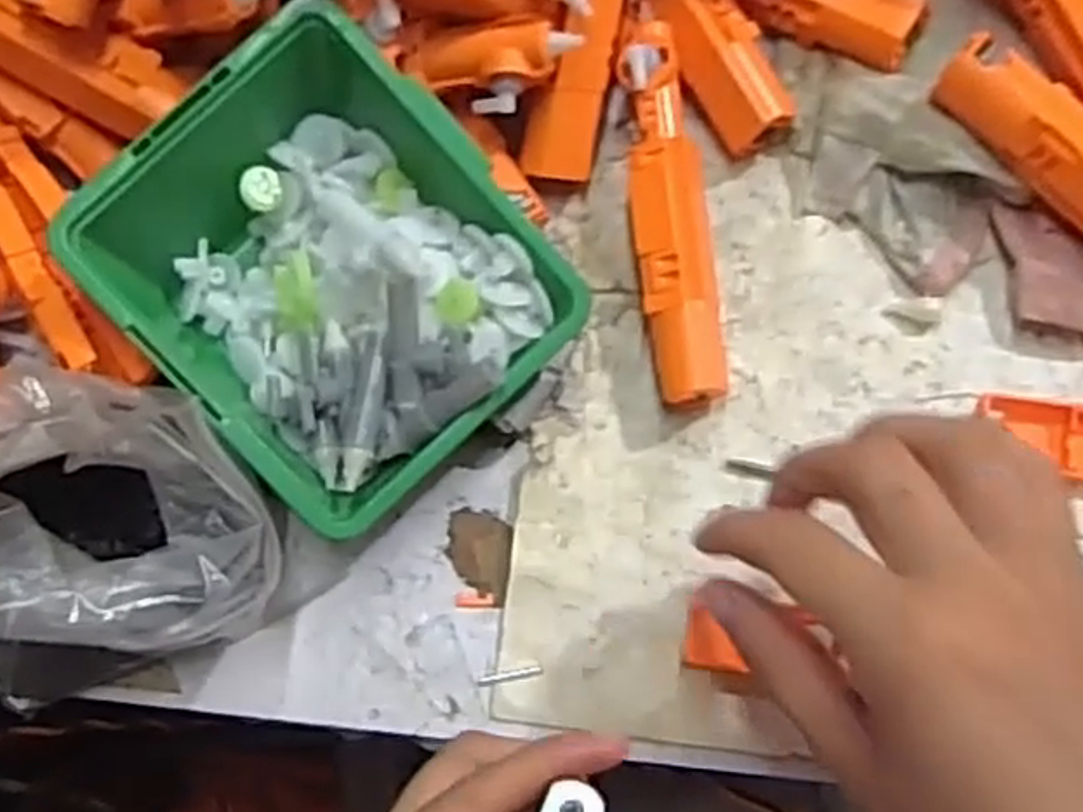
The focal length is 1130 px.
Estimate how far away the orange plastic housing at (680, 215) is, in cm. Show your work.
Opposite edges: (638, 23), (697, 407)
Physical size: about 12.4 cm
Size in pixels = sqrt((697 - 638)^2 + (407 - 23)^2) = 389 px
Depth = focal length * physical size / size in pixels = 1130 * 12.4 / 389 = 36.0 cm
